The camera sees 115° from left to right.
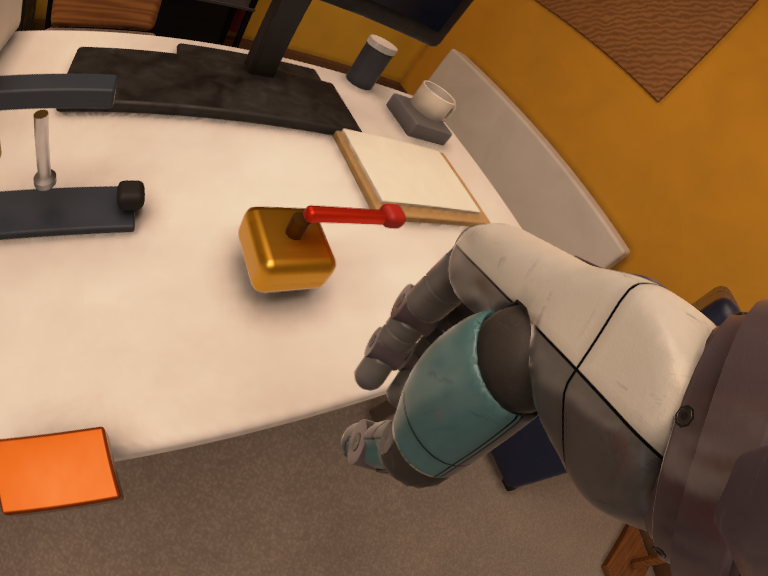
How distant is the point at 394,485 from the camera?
1078 millimetres

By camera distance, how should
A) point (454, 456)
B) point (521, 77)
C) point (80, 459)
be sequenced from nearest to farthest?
point (454, 456) < point (80, 459) < point (521, 77)

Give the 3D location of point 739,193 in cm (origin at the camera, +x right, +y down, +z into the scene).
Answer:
(163.5, -43.5, 117.3)

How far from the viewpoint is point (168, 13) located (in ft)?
4.713

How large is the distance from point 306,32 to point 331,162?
220.0 cm

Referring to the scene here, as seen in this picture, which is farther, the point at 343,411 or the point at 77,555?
the point at 343,411

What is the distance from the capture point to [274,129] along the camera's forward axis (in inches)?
21.08

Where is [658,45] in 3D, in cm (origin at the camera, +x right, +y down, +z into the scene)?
(141.0, -124.6, 131.6)

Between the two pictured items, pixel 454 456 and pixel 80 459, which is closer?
pixel 454 456

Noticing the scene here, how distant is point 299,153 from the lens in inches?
20.99

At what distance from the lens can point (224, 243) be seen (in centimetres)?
37.7

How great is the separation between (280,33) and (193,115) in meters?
0.211

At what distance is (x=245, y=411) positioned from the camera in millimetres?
296

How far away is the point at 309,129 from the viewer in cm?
57.0

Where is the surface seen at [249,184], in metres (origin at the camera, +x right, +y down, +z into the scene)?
(-0.168, -0.129, 0.444)

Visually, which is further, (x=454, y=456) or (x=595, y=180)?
(x=595, y=180)

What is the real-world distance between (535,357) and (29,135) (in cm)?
54.2

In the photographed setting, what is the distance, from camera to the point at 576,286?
0.084 metres

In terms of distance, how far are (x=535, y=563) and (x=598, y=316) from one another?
1.604 m

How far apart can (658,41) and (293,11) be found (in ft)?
6.389

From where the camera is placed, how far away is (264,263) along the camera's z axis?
0.313 m

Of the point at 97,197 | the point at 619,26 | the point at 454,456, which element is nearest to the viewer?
the point at 454,456

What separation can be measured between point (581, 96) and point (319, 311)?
2083 mm
